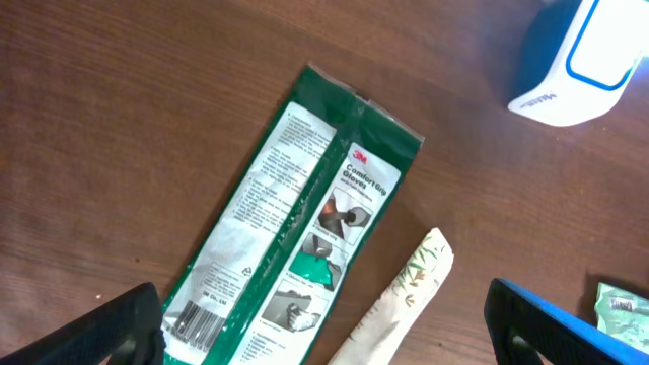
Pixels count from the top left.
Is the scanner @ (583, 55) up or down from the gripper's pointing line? Up
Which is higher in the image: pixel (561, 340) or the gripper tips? The gripper tips
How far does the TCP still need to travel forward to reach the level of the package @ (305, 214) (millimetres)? About 189 mm
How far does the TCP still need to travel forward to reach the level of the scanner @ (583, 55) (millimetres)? About 258 mm
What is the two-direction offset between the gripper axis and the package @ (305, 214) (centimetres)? 1.8 cm left; 8.7 cm down
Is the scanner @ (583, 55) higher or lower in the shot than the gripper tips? Higher
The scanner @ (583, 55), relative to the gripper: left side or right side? Right
